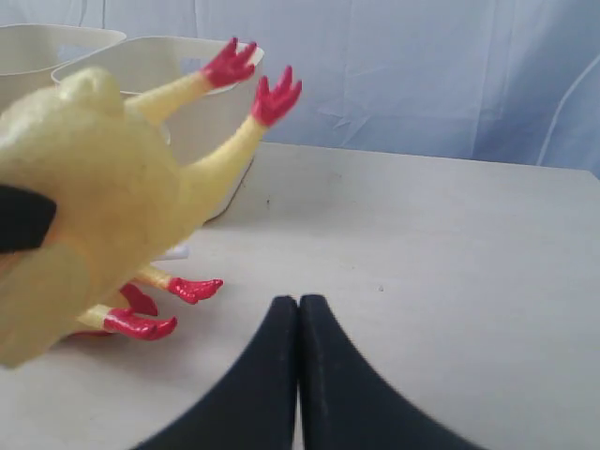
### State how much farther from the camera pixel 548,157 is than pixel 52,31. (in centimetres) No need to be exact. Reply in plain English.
Roughly 15 cm.

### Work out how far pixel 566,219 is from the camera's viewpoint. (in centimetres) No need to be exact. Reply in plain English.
56 cm or so.

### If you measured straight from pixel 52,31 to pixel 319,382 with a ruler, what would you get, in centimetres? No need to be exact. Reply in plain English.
I get 72 cm.

